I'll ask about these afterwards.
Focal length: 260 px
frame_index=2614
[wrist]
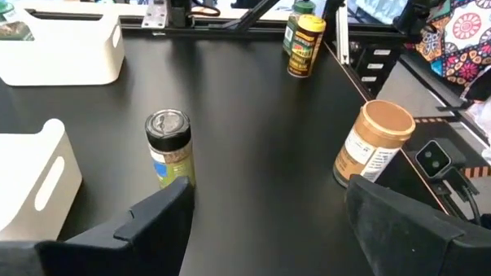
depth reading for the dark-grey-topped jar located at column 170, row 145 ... 25.7 cm
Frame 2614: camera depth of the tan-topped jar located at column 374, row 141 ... 29.3 cm
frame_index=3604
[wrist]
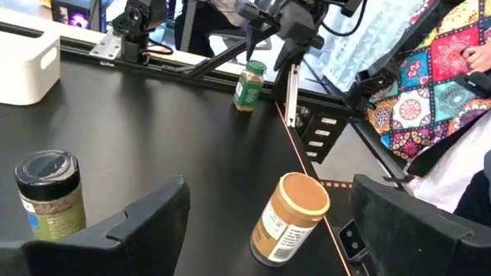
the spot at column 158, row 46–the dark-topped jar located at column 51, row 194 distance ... 58.6 cm
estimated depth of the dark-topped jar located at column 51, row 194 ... 21.5 cm
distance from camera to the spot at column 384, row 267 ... 8.2 cm
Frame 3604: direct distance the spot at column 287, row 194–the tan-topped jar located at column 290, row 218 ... 2.5 cm
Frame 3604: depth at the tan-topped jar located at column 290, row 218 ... 27.1 cm
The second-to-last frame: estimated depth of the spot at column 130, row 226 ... 6.4 cm
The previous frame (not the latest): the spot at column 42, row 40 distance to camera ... 49.0 cm
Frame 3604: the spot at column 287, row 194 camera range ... 27.5 cm
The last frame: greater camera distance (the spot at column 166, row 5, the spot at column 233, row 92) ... the spot at column 233, row 92
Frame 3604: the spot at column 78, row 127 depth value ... 41.7 cm
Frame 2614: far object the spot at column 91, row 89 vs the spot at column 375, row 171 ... the spot at column 91, row 89
